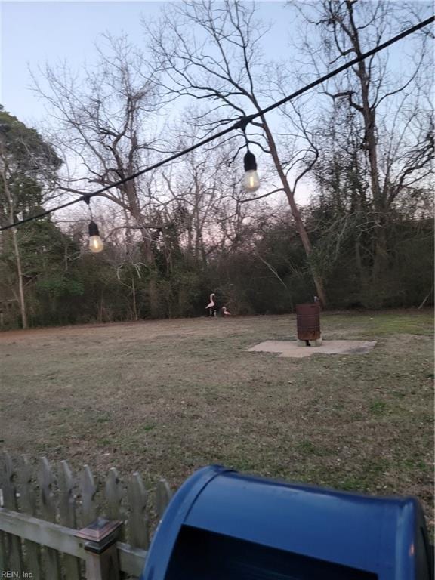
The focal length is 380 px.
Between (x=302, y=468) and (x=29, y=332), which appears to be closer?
(x=302, y=468)

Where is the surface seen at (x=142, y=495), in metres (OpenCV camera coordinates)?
(-0.28, 0.78, 1.42)

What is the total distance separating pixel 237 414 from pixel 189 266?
13316mm

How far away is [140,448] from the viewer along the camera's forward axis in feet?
10.7

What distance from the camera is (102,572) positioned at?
4.53 ft

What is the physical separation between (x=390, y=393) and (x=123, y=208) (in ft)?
52.5

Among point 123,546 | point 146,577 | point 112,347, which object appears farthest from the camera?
point 112,347

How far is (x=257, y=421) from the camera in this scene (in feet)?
12.2

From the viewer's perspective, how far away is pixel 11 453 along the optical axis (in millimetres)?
3326

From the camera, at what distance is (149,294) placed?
1673 cm

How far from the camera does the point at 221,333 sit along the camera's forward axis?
405 inches

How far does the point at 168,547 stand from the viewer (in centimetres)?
100

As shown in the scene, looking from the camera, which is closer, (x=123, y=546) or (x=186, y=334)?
(x=123, y=546)

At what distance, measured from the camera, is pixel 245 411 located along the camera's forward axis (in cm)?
400

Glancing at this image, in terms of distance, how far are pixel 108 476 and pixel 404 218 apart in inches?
521

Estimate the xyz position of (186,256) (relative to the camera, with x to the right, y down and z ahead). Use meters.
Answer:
(-1.44, -1.54, 17.23)

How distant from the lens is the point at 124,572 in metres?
1.44

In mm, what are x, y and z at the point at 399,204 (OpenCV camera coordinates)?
(6064, -2862, 12531)

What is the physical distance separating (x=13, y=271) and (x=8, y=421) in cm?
1377

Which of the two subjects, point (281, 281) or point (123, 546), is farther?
point (281, 281)

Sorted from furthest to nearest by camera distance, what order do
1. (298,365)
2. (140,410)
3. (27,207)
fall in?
(27,207), (298,365), (140,410)

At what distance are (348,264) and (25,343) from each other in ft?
36.2

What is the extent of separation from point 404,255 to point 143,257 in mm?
10817
